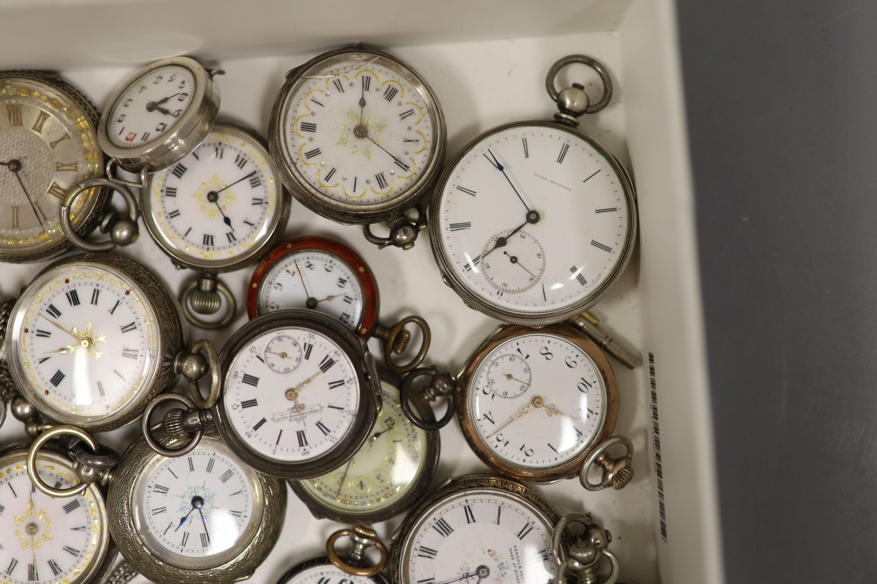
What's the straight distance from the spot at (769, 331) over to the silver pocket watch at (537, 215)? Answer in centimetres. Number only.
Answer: 5.9
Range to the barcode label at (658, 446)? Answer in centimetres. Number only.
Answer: 19.6
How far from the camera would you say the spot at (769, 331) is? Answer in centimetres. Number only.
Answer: 16.5
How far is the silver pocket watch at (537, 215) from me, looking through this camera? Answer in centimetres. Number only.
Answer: 19.0
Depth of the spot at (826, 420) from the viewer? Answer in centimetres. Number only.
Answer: 16.4
